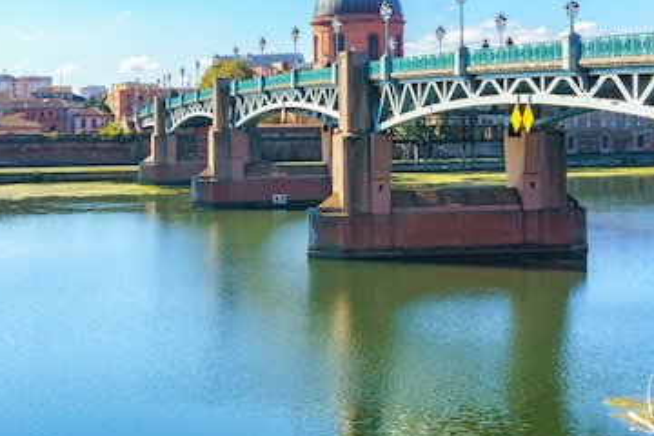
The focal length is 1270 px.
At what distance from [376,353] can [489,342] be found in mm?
3161

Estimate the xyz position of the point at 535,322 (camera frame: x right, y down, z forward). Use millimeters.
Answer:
(5781, 2902, 35554)

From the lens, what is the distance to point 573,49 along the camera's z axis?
37.4 meters

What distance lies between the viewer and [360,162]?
165ft

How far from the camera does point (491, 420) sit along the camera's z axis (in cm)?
2487

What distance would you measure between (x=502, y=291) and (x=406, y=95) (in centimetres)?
1265

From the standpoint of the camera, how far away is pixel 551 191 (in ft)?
159

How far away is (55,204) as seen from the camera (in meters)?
78.3

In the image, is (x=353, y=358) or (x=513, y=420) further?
(x=353, y=358)

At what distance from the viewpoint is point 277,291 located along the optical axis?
42198 mm

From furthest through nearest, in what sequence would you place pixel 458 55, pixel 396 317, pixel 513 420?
pixel 458 55, pixel 396 317, pixel 513 420

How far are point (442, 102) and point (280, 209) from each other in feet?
96.9

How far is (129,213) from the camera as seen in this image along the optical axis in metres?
72.4

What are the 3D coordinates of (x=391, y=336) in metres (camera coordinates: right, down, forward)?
(1.71, 3.16, 33.84)

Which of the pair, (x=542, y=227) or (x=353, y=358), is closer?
(x=353, y=358)

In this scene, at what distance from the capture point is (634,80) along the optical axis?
33823 millimetres

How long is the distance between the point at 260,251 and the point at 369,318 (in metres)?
17.5

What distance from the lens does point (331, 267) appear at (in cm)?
4710

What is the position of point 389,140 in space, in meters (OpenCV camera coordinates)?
(2.53, -3.12, 51.23)

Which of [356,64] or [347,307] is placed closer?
[347,307]

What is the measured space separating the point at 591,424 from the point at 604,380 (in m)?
3.80

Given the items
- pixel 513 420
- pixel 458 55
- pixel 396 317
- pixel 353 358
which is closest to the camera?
pixel 513 420

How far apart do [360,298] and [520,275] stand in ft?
23.6
